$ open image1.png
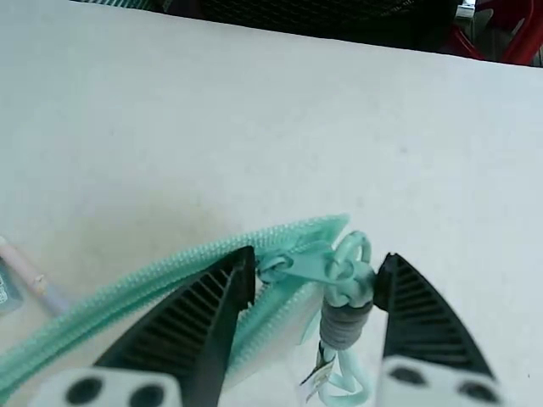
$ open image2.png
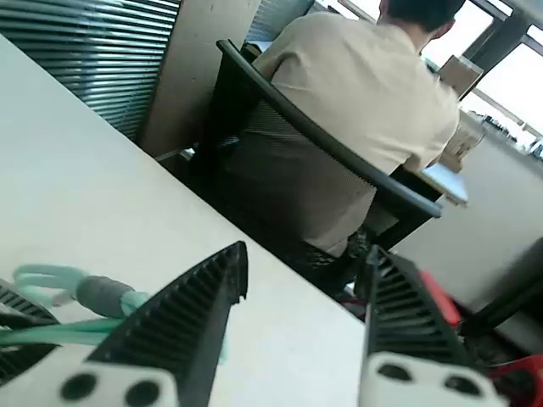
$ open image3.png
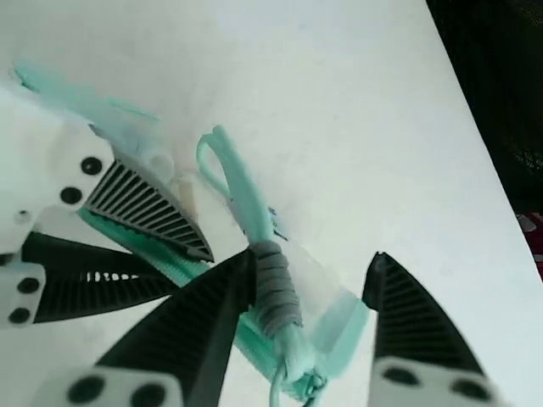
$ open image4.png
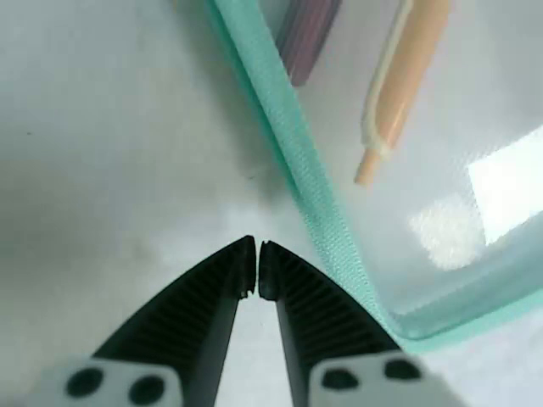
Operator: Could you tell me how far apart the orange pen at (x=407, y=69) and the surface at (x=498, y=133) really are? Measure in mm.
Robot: 49
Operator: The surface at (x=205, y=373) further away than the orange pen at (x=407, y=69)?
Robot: No.
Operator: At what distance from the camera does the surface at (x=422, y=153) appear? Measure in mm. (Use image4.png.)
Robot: 162
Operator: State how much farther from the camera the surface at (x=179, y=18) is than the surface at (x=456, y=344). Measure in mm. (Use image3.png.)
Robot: 239
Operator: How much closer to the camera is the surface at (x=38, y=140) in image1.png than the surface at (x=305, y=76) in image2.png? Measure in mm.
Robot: 399
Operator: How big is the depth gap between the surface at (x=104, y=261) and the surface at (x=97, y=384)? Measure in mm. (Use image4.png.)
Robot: 84
